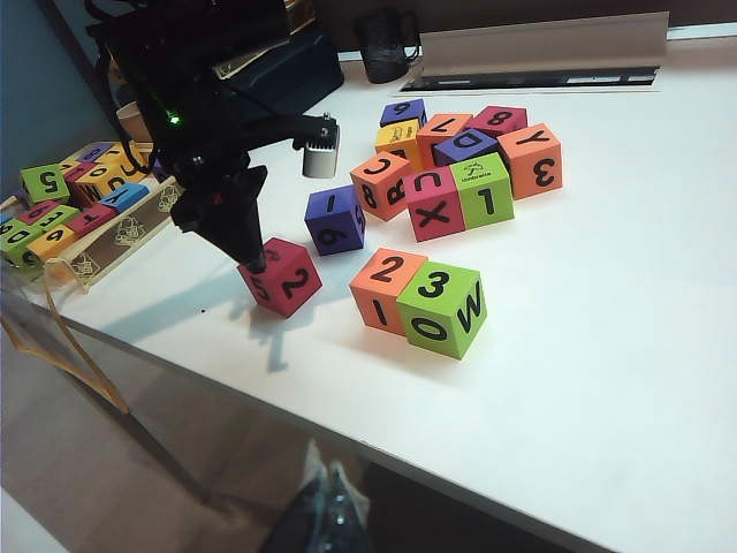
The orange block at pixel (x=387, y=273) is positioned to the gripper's right.
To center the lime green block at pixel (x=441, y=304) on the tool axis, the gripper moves 53 millimeters to the right and 141 millimeters down.
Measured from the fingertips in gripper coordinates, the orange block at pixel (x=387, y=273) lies 13 millimeters to the right, 144 millimeters down and 308 millimeters forward.
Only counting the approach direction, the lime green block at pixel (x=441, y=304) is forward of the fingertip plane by 259 millimeters.
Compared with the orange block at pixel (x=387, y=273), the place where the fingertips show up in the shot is lower.
